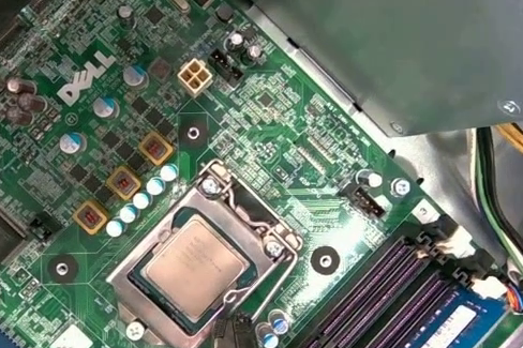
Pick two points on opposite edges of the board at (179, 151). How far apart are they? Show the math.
Real size ~ 16.0 cm
Endpoints: (3, 329), (282, 49)
Size in pixels = sqrt((282 - 3)**2 + (329 - 49)**2) = 395 px
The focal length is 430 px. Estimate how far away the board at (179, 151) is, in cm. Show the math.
Depth = focal length * real size / size in pixels = 430 * 16.0 / 395 = 17.4 cm
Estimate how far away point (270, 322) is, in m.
0.174
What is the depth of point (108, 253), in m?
0.171
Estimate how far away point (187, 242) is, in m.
0.166
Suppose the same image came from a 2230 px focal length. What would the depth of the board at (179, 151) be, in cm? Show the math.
Depth = focal length * real size / size in pixels = 2230 * 16.0 / 395 = 90.3 cm
